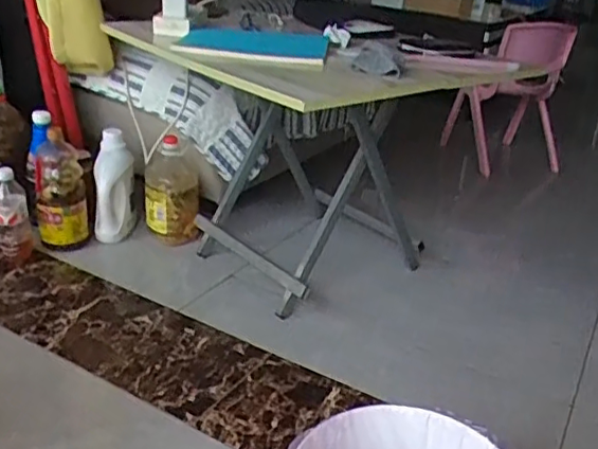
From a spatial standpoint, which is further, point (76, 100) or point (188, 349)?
point (76, 100)

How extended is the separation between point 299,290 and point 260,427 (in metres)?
0.32

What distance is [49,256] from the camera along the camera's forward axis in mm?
1480

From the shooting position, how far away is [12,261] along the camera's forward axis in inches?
56.13

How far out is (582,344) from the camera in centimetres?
130.5

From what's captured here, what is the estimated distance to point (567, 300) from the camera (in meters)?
1.55

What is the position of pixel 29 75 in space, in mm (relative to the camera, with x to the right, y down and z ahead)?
(-678, -374, 1613)

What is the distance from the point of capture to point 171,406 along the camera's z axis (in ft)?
3.56

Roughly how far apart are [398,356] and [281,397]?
265mm

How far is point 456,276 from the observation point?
1506mm

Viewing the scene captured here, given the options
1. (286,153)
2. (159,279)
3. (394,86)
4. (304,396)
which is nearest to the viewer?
(394,86)

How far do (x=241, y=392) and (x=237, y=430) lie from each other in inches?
3.31

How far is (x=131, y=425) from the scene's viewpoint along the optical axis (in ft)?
3.42

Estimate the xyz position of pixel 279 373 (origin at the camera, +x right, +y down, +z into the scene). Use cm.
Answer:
(-3.6, 28.1, 118.5)

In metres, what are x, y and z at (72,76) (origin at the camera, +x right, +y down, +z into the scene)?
(-0.590, -0.385, 1.667)

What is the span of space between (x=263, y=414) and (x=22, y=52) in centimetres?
108.7

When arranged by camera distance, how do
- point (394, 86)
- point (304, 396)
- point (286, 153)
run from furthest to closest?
point (286, 153) → point (304, 396) → point (394, 86)

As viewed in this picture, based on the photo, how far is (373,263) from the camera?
1551 mm

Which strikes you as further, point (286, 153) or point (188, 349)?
point (286, 153)

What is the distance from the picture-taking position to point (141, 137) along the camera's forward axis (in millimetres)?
1625

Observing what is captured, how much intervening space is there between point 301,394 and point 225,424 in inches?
6.06

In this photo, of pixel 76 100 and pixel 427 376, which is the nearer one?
pixel 427 376

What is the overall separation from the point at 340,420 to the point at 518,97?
1.66 metres
